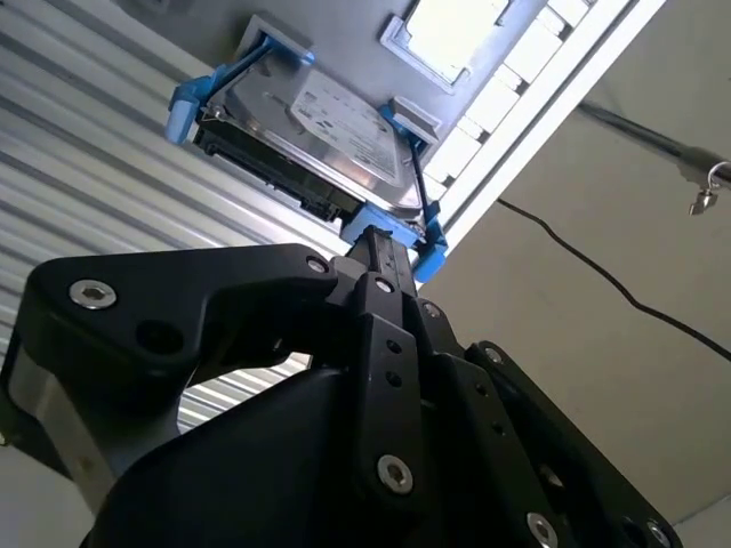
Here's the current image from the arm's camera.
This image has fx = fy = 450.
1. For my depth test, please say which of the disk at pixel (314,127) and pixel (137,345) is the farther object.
the disk at pixel (314,127)
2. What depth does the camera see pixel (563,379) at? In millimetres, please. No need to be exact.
Approximately 1592mm.
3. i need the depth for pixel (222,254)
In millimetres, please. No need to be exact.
Somewhere near 93mm.
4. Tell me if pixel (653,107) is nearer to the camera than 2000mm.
yes
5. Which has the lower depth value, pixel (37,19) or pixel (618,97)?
The nearer one is pixel (37,19).
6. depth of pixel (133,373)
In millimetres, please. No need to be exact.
Maybe 63mm.
